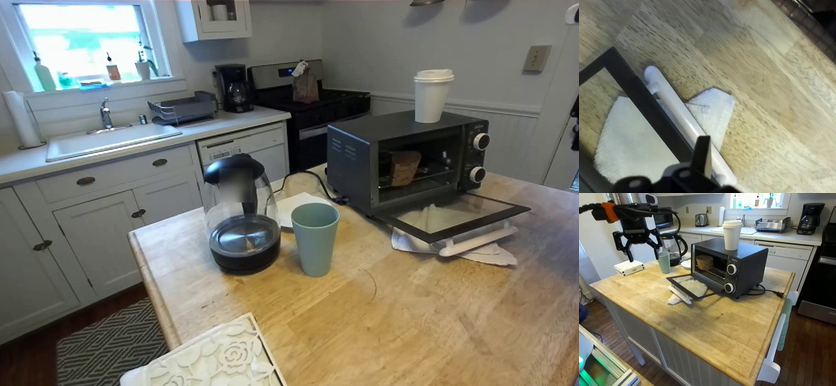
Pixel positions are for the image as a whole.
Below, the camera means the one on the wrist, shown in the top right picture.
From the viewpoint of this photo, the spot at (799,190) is 42 cm away.
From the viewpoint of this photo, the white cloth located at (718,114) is 39 cm away.
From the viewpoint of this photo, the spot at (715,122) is 40 cm away.
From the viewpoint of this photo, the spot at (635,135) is 40 cm away.
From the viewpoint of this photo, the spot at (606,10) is 38 cm away.
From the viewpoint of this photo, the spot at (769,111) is 39 cm away.
